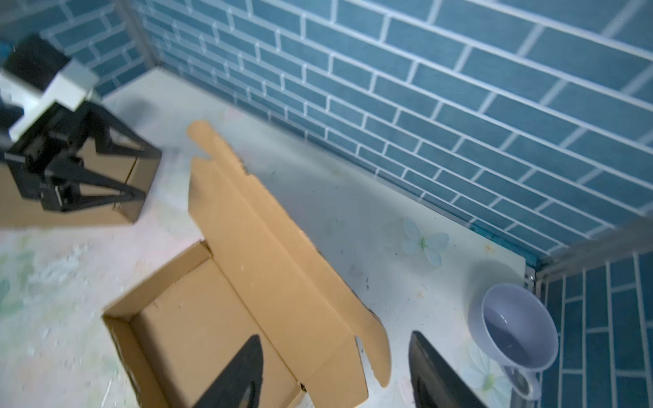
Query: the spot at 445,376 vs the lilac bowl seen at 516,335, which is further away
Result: lilac bowl seen at 516,335
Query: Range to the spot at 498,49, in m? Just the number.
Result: 0.312
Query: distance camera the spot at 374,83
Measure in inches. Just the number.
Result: 17.0
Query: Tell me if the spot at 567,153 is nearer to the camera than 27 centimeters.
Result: No.
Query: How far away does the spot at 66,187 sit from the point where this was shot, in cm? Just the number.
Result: 24.4
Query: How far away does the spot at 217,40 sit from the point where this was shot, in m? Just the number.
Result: 0.563
